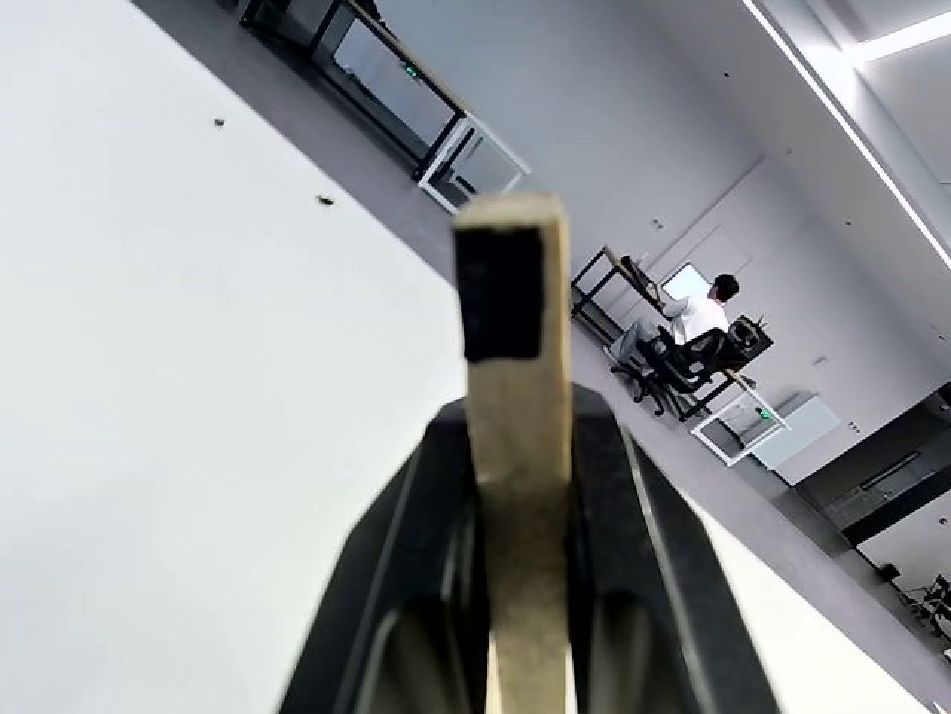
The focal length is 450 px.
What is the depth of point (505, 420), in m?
0.060
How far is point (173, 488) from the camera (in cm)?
16.9
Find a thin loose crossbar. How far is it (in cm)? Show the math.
Pixel: (514, 372)
Edge pixels: (471, 458), (571, 451)
Size in pixels = √((571 - 471)² + (458 - 451)²) = 100 px
True size ≈ 1.4 cm
Depth = focal length × true size / size in pixels = 450 × 1.4 / 100 = 6.3 cm
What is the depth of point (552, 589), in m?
0.071
